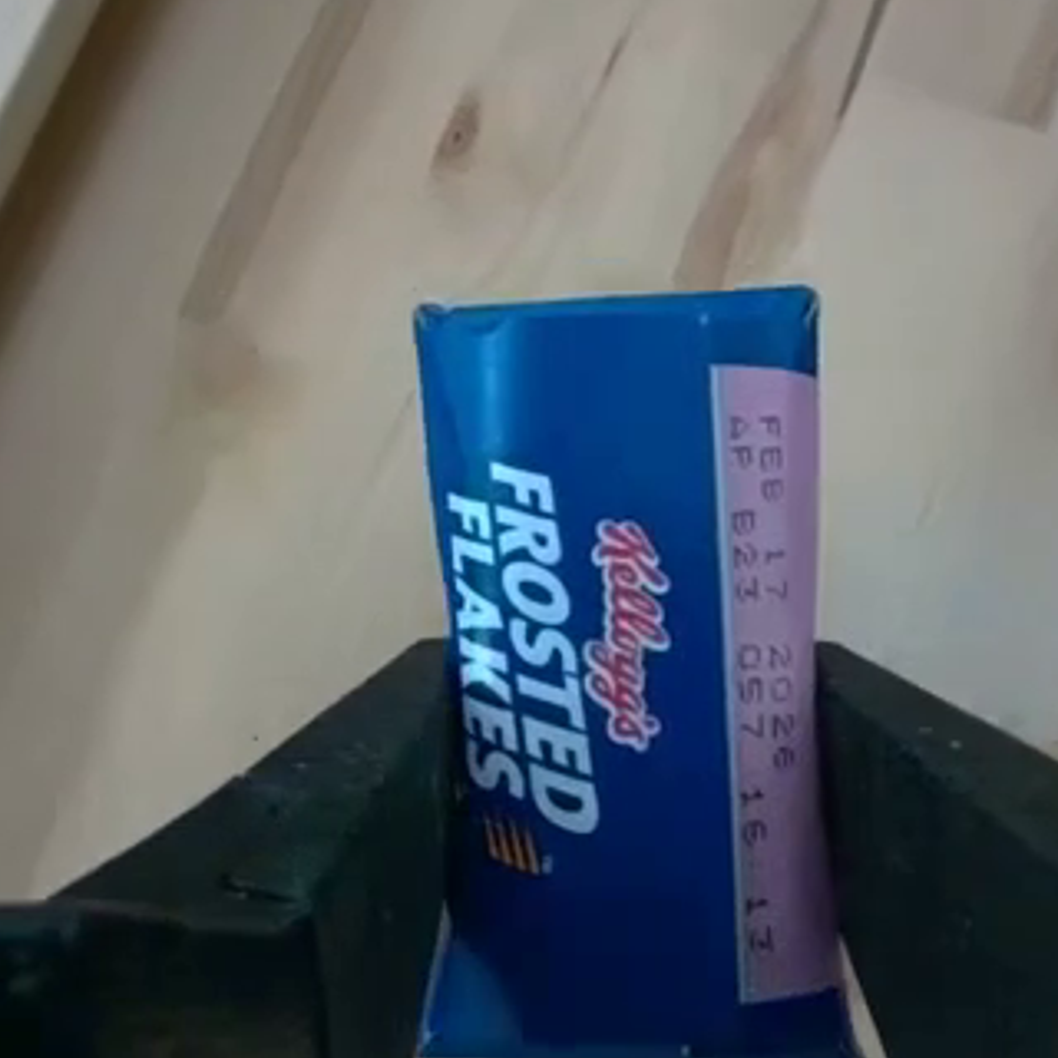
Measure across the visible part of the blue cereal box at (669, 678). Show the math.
True span ≈ 3.1 cm
Opposite edges: (454, 681), (811, 677)
Span in the image = √((811 - 454)² + (681 - 677)²) = 357 px
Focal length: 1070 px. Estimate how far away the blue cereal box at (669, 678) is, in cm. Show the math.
Distance = focal length · true span / span in the image = 1070 · 3.1 / 357 = 9.3 cm
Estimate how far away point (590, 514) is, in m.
0.091
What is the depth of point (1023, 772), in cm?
7.5
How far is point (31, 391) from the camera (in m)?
0.257
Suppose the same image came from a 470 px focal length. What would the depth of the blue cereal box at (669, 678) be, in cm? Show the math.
Distance = focal length · true span / span in the image = 470 · 3.1 / 357 = 4.1 cm
